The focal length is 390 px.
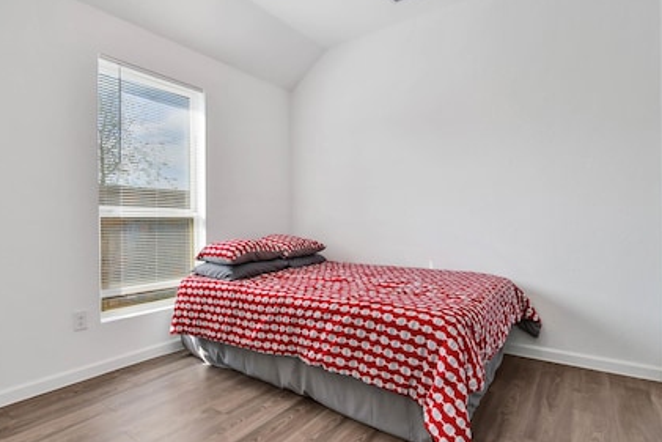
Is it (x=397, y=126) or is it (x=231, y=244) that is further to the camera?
(x=397, y=126)

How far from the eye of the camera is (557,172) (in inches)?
110

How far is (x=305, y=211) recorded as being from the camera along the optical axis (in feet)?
12.8

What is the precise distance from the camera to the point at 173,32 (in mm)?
2728

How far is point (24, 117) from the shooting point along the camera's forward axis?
1.99 metres

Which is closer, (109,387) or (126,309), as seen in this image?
(109,387)

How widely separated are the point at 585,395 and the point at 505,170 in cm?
147

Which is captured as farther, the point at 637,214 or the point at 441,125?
the point at 441,125

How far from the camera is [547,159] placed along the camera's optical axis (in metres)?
2.82

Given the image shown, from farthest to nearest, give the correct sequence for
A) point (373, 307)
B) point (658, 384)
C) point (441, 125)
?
1. point (441, 125)
2. point (658, 384)
3. point (373, 307)

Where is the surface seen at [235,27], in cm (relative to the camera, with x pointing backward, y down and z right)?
(-298, -152, -77)

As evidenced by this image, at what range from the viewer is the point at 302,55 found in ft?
12.0

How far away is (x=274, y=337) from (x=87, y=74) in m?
1.97

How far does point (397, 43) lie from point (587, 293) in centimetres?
234

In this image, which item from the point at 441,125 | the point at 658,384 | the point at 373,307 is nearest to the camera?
the point at 373,307

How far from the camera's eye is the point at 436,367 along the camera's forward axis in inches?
65.9

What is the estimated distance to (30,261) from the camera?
2.02 m

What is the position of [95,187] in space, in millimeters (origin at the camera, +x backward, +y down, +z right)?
(-2323, -209, -1504)

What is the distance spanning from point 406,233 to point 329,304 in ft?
4.88

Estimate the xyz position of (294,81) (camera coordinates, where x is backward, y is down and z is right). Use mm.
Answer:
(-3892, -1410, -390)

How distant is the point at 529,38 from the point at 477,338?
2.17 metres

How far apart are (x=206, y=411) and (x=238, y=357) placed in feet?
1.59

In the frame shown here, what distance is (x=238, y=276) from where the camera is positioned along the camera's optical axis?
2.59 meters
